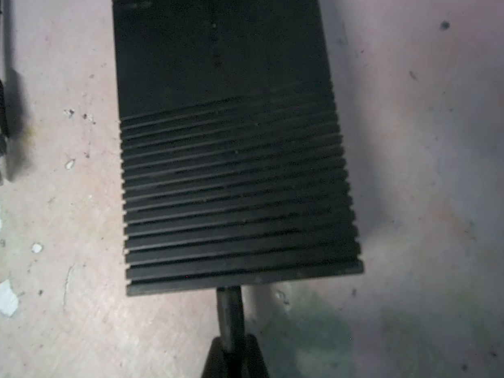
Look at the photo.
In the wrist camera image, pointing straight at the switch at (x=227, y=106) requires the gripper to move up.
